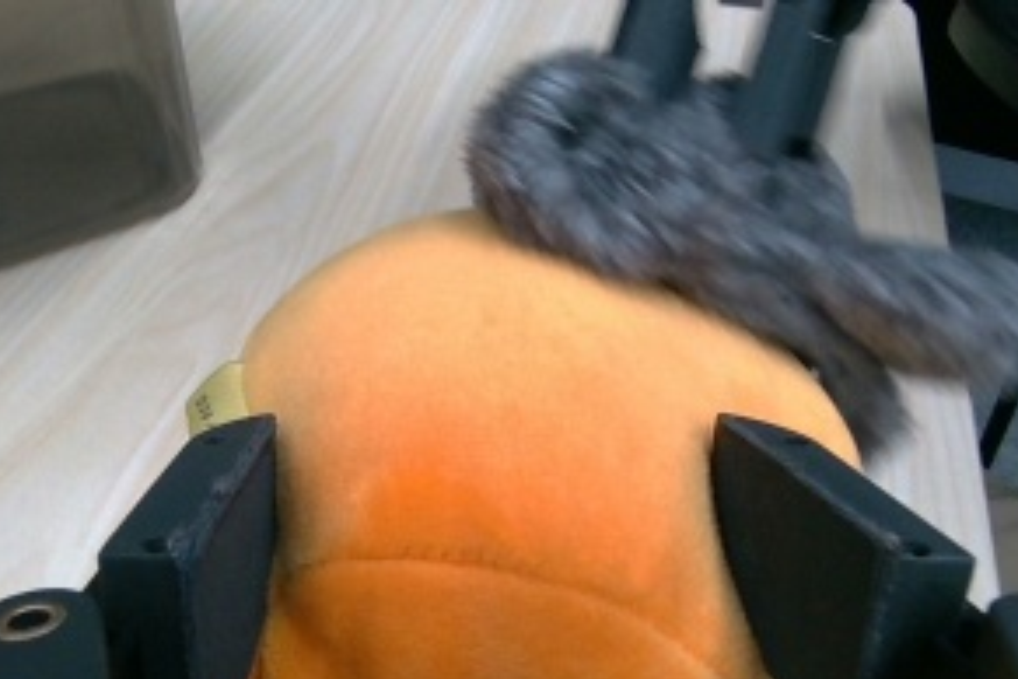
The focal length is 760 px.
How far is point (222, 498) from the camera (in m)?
0.077
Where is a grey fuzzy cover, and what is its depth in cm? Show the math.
Pixel: (620, 183)
Edges: (504, 87), (991, 383)
Size in pixels = sqrt((991 - 504)^2 + (383 - 87)^2) = 570 px
Actual size: about 9.2 cm
Depth = focal length * actual size / size in pixels = 760 * 9.2 / 570 = 12.3 cm
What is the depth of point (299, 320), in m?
0.106
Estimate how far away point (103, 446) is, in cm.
22.0
